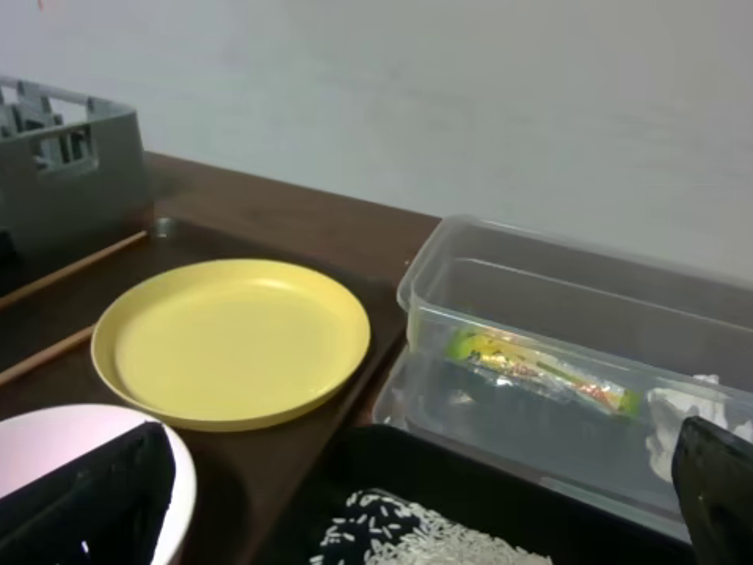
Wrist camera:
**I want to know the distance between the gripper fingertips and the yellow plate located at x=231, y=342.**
0.306 metres

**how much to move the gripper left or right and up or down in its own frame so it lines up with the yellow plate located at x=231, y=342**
0.134 metres left / 0.124 metres down

